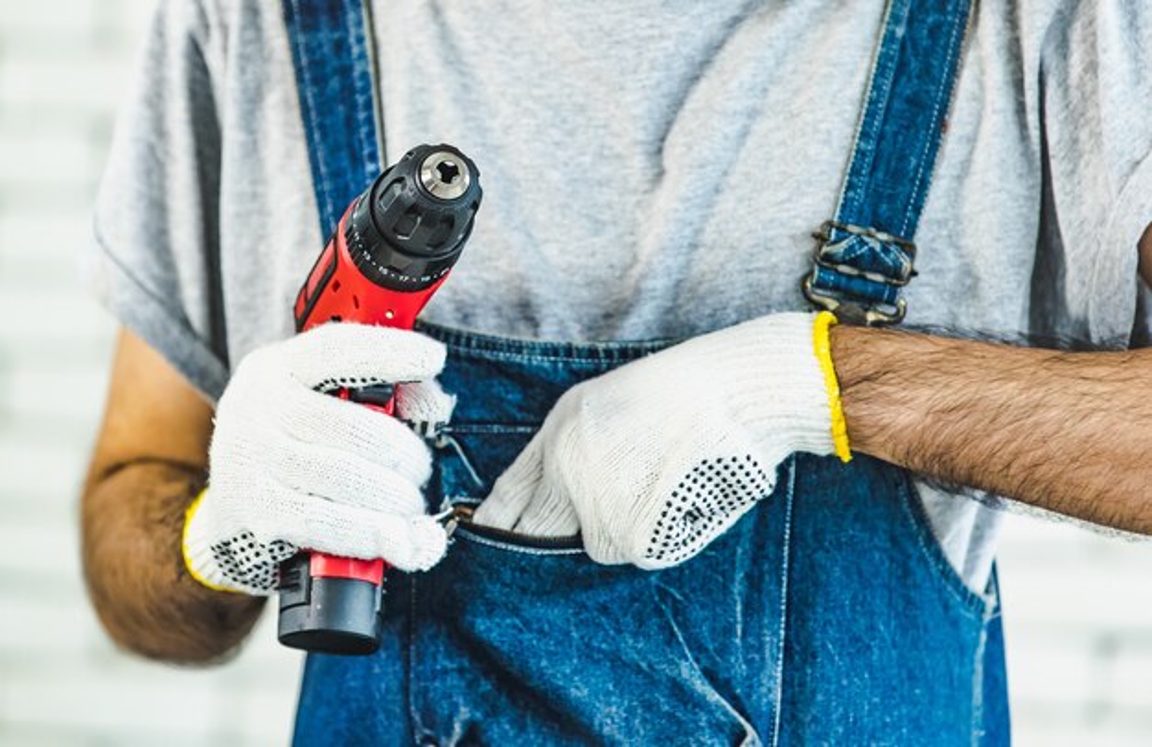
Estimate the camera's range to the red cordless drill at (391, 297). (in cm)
approximately 91.9 cm

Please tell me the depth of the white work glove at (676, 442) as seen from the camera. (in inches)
approximately 37.0 in

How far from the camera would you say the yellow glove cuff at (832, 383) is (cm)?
approximately 94.2 cm

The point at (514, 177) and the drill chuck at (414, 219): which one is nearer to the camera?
the drill chuck at (414, 219)

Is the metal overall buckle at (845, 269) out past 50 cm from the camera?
yes

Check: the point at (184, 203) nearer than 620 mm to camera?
no

